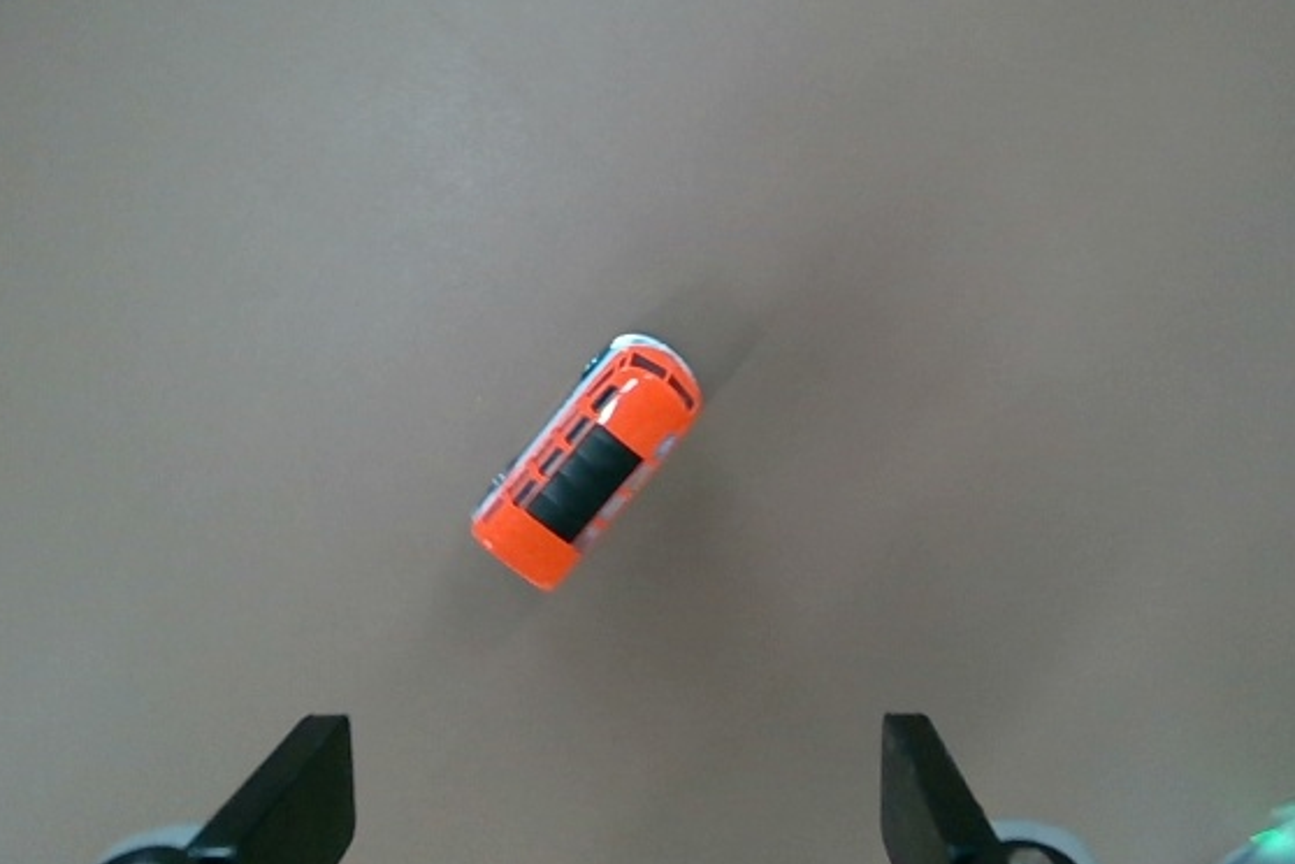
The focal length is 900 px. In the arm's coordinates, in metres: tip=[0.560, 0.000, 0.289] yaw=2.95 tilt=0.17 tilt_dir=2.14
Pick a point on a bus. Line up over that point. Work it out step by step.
Bus: at (588, 463)
Where the gripper would land: (589, 422)
Error right in the picture: about -0.002 m
Error up in the picture: about -0.018 m
Picture right, in the arm's axes = (cos(yaw), sin(yaw)) = (cos(2.95), sin(2.95)) = (-0.982, 0.190)
Picture up, in the arm's axes = (-sin(yaw), cos(yaw)) = (-0.190, -0.982)
Move = error right * picture right + error up * picture up = -0.002 * (-0.982, 0.190) + (-0.018) * (-0.190, -0.982) = (0.005, 0.017) m
Target = tip + move = (0.560, 0.000) + (0.005, 0.017) = (0.565, 0.017) m
Length of the move = sqrt(0.005^2 + 0.017^2) = 0.018 m
Lined up before moving (within 0.02 m)? 0.018 < 0.02, so yes
